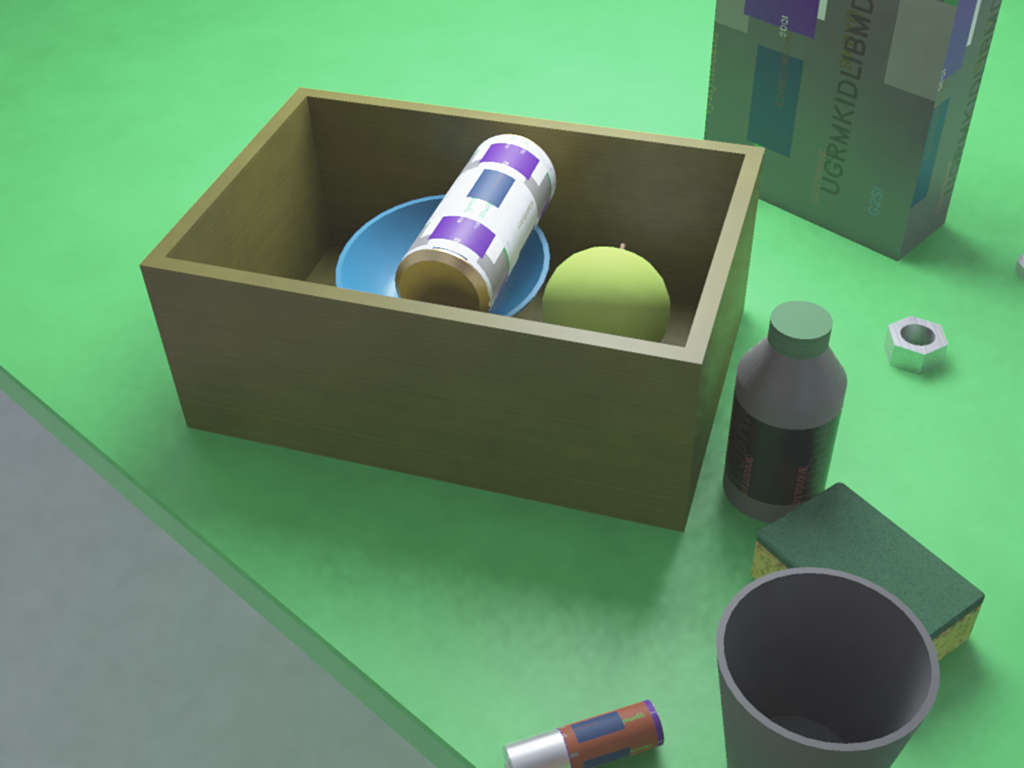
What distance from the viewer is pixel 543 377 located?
593 mm

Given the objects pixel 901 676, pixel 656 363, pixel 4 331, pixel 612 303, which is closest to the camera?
pixel 901 676

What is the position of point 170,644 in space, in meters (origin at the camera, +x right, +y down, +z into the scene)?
(-0.488, 0.372, 1.696)

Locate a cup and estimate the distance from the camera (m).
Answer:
[821,672], 0.528 m

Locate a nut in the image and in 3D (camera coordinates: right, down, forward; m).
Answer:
[915, 345], at (0.244, -0.023, 0.718)

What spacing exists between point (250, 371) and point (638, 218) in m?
0.259

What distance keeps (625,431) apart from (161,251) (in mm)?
266

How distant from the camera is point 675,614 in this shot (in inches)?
23.49

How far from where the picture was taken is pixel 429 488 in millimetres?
666

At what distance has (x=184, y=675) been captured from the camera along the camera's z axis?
165.7 centimetres

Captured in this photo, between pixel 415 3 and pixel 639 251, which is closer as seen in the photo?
pixel 639 251

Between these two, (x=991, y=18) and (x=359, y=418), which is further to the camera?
(x=991, y=18)

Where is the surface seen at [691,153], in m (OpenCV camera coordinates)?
(0.106, -0.136, 0.703)

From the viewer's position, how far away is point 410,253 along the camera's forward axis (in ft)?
2.013

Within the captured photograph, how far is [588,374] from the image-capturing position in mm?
582

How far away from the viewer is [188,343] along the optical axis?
0.658 m

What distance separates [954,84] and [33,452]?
168.5 cm

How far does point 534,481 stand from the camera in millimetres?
646

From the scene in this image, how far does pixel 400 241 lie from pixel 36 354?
247mm
